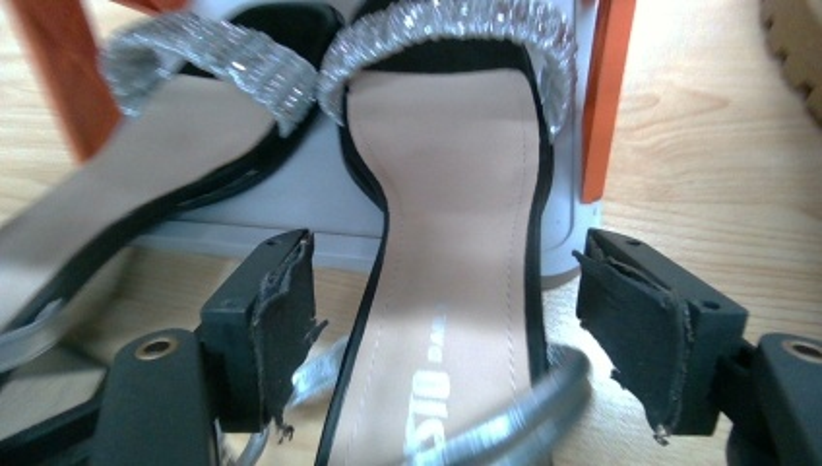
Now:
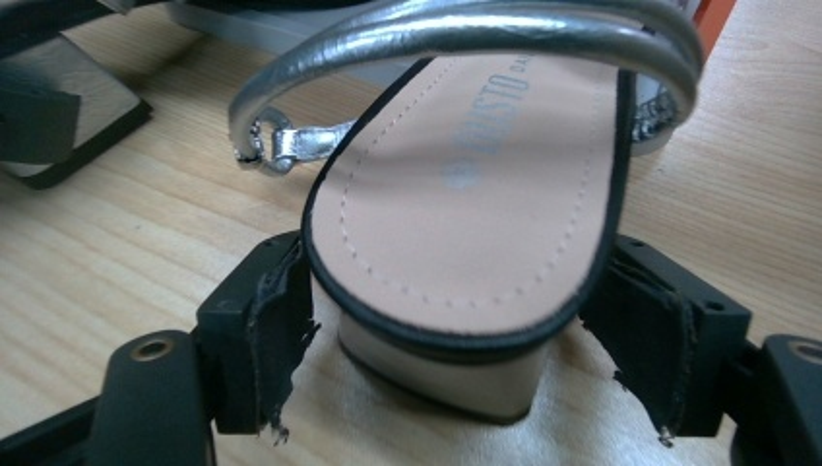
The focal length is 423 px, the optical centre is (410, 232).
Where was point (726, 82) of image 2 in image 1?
[631, 159]
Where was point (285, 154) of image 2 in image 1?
hidden
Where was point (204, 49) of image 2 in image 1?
[140, 268]
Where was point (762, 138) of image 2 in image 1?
[676, 222]
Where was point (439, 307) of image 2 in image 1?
out of view
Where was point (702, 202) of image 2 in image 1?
hidden
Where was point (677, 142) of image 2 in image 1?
hidden
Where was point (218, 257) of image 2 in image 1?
out of view
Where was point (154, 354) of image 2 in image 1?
on the gripper
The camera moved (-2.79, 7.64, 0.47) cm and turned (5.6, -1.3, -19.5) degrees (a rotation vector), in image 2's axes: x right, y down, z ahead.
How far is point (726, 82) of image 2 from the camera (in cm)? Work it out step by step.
Match in image 1: (631, 159)
Lens distortion: small
With the camera's turn undone = (631, 159) rotated by (-5.6, 1.3, 19.5) degrees = (647, 279)
Disparity in y = 279 - 82 = 197 px
Pixels from centre = 279 - 232 = 47 px
Depth = (focal length * move down - pixels from centre * move ahead) / disparity = (423 * 7.64 - 47 * 0.47) / 197 = (3231.72 - 22.09) / 197 = 3209.63 / 197 = 16.3 cm
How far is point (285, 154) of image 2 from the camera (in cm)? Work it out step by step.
Match in image 1: hidden, so can't triangulate
Depth by eye: about 12.2 cm
